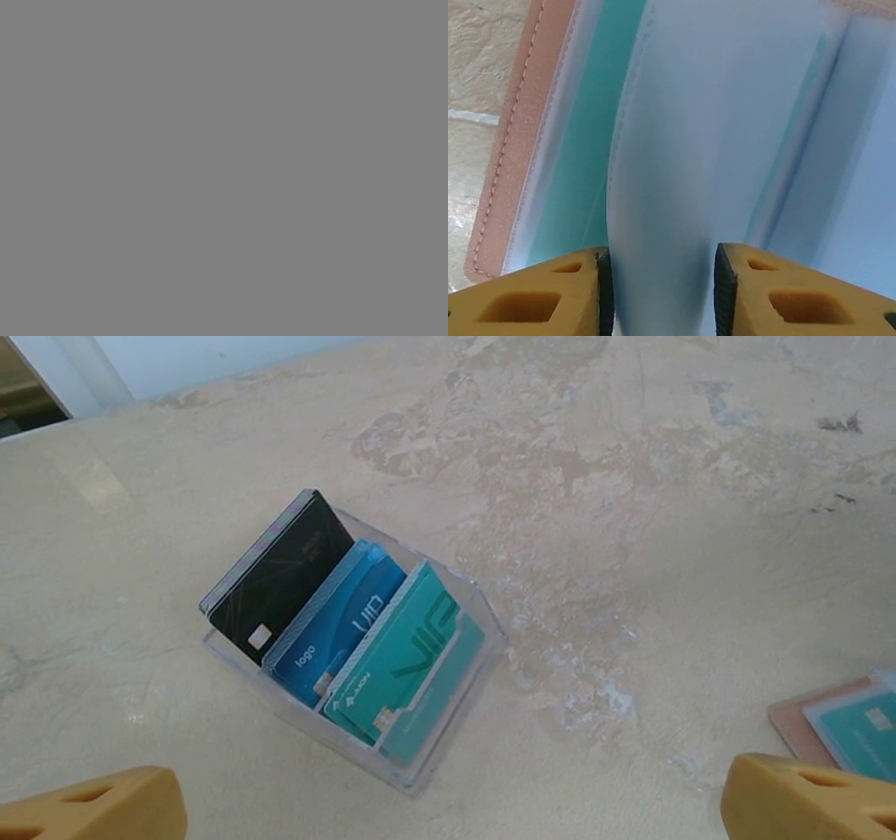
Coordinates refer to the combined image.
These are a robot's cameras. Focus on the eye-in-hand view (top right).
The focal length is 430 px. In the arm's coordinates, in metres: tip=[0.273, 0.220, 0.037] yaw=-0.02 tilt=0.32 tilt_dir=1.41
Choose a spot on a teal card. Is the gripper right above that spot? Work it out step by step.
Teal card: at (590, 147)
Going straight down, the gripper lands at: (666, 264)
Offset right in the picture ≈ -0.019 m
Offset up in the picture ≈ 0.022 m
Picture right, in the arm's axes = (cos(yaw), sin(yaw)) = (cos(-0.02), sin(-0.02)) = (1.000, -0.020)
Picture up, in the arm's axes = (-sin(yaw), cos(yaw)) = (0.020, 1.000)
Move = offset right · picture right + offset up · picture up = -0.019 · (1.000, -0.020) + 0.022 · (0.020, 1.000) = (-0.019, 0.022) m
Goal = tip + move = (0.273, 0.220) + (-0.019, 0.022) = (0.254, 0.242) m
Length of the move = √((-0.019)² + 0.022²) = 0.029 m
Lined up (within 0.02 m)? 0.029 ≥ 0.02, so no
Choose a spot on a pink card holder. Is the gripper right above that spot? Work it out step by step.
Pink card holder: at (531, 105)
Going straight down, the gripper lands at: (666, 264)
Offset right in the picture ≈ -0.035 m
Offset up in the picture ≈ 0.032 m
Picture right, in the arm's axes = (cos(yaw), sin(yaw)) = (cos(-0.02), sin(-0.02)) = (1.000, -0.020)
Picture up, in the arm's axes = (-sin(yaw), cos(yaw)) = (0.020, 1.000)
Move = offset right · picture right + offset up · picture up = -0.035 · (1.000, -0.020) + 0.032 · (0.020, 1.000) = (-0.034, 0.033) m
Goal = tip + move = (0.273, 0.220) + (-0.034, 0.033) = (0.239, 0.253) m
Length of the move = √((-0.034)² + 0.033²) = 0.047 m
Lined up (within 0.02 m)? 0.047 ≥ 0.02, so no
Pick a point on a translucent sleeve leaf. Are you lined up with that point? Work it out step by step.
Translucent sleeve leaf: at (720, 105)
Going straight down, the gripper lands at: (666, 264)
Offset right in the picture ≈ 0.012 m
Offset up in the picture ≈ 0.035 m
Picture right, in the arm's axes = (cos(yaw), sin(yaw)) = (cos(-0.02), sin(-0.02)) = (1.000, -0.020)
Picture up, in the arm's axes = (-sin(yaw), cos(yaw)) = (0.020, 1.000)
Move = offset right · picture right + offset up · picture up = 0.012 · (1.000, -0.020) + 0.035 · (0.020, 1.000) = (0.013, 0.035) m
Goal = tip + move = (0.273, 0.220) + (0.013, 0.035) = (0.286, 0.255) m
Length of the move = √(0.013² + 0.035²) = 0.037 m
Lined up (within 0.02 m)? 0.037 ≥ 0.02, so no
